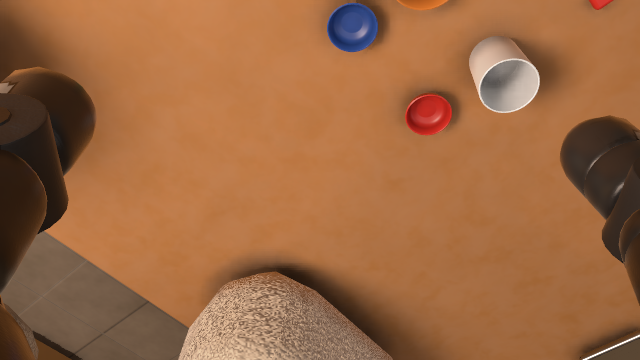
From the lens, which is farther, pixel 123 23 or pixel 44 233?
pixel 44 233

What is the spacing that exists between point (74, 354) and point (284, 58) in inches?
85.84

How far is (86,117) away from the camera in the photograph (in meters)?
0.151

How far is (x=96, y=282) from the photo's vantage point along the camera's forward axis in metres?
2.263

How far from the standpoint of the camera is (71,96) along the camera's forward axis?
14.7 centimetres

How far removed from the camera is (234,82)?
2.860ft

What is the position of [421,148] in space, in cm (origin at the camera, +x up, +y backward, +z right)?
(5.1, -93.5, 16.5)

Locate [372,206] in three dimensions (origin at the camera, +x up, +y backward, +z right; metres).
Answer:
(-0.046, -1.006, 0.092)

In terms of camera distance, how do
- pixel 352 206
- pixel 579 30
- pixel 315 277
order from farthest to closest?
pixel 315 277 > pixel 352 206 > pixel 579 30

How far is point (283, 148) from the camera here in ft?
3.080

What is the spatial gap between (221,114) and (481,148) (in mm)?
420

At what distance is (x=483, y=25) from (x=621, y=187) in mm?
728

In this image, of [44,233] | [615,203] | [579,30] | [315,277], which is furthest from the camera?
[44,233]

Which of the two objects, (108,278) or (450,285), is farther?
(108,278)

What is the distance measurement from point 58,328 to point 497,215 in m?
2.077

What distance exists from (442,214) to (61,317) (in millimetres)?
1948

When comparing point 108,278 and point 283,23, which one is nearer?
point 283,23

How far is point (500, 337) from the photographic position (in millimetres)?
1201

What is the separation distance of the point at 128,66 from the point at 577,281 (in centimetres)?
89.3

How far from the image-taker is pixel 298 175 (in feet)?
3.181

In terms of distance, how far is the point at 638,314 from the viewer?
1154mm

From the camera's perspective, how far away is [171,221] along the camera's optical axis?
3.389ft

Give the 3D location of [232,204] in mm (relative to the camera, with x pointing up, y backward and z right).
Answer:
(-43, -1008, -153)
